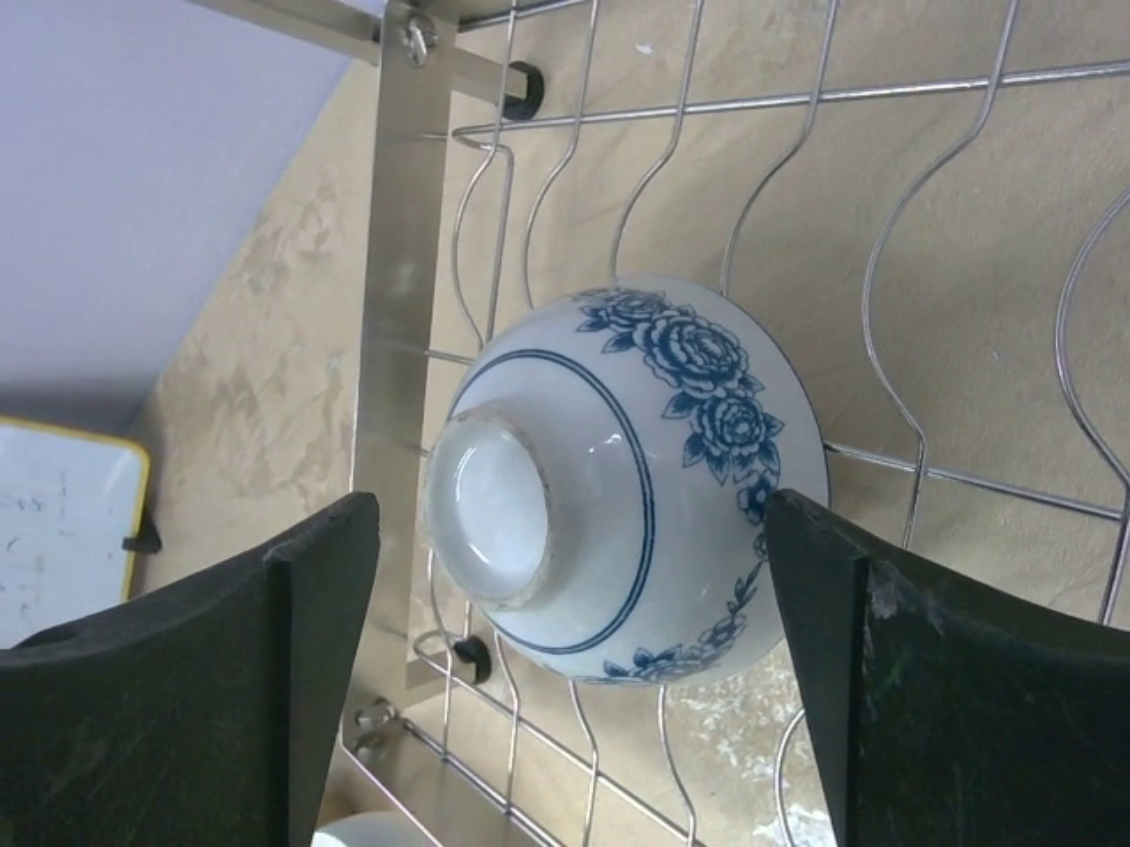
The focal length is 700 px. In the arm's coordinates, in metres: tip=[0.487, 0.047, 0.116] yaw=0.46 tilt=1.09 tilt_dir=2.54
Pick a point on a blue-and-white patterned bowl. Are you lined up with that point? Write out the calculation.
Blue-and-white patterned bowl: at (613, 449)
Spot straight below the gripper: (571, 506)
Gap right in the image: about 0.006 m
Gap up in the image: about 0.012 m
Image right, in the arm's axes = (cos(yaw), sin(yaw)) = (cos(0.46), sin(0.46)) = (0.896, 0.444)
Image up, in the arm's axes = (-sin(yaw), cos(yaw)) = (-0.444, 0.896)
Move = gap right * image right + gap up * image up = 0.006 * (0.896, 0.444) + 0.012 * (-0.444, 0.896) = (0.000, 0.013) m
Goal = tip + move = (0.487, 0.047) + (0.000, 0.013) = (0.487, 0.060) m
Distance to move = sqrt(0.000^2 + 0.013^2) = 0.013 m
Lined up (within 0.02 m)? 0.013 < 0.02, so yes
